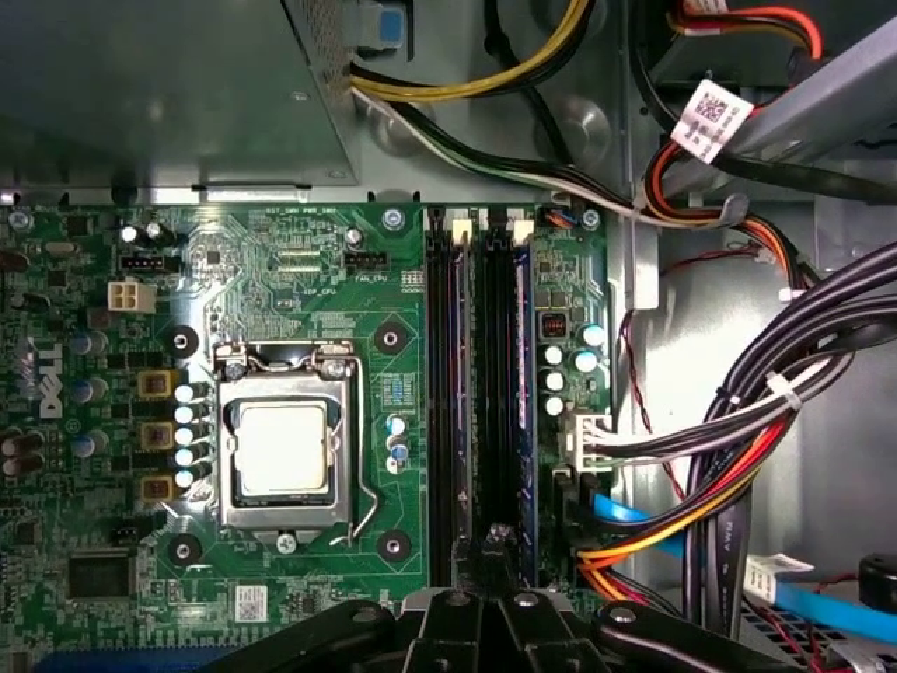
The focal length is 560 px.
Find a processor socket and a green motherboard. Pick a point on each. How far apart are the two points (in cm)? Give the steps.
Processor socket: at (282, 452), depth ≈ 19.4 cm
Green motherboard: at (282, 281), depth ≈ 20.0 cm
Gap across the image ≈ 6.0 cm
Depth gap = 20.0 - 19.4 = 0.6 cm
Distance = √(gap across the image² + depth gap²) = √(6.0² + 0.6²) = 6.0 cm
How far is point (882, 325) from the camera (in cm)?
14.3
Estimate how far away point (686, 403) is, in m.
0.222
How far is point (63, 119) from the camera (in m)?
0.147
